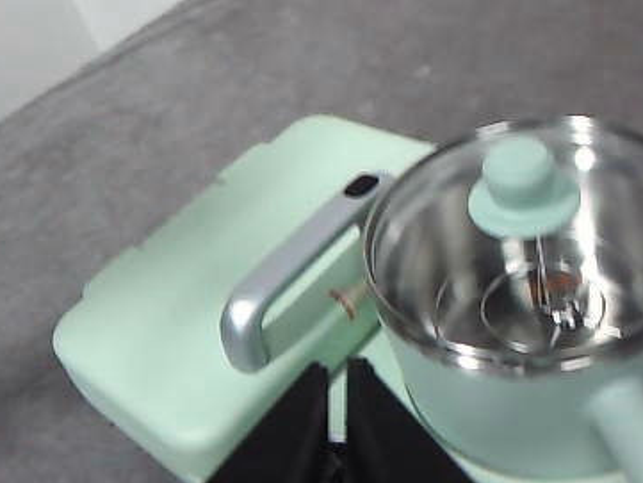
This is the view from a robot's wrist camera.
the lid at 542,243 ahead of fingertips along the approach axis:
228mm.
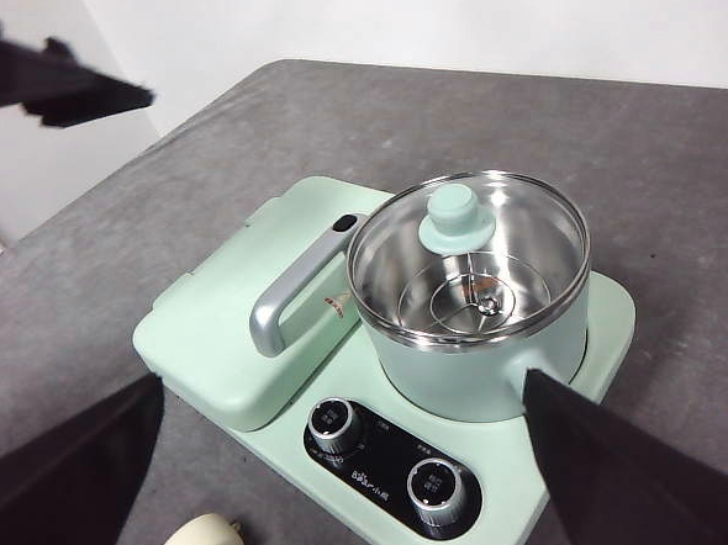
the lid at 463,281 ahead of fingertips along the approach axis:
252mm.
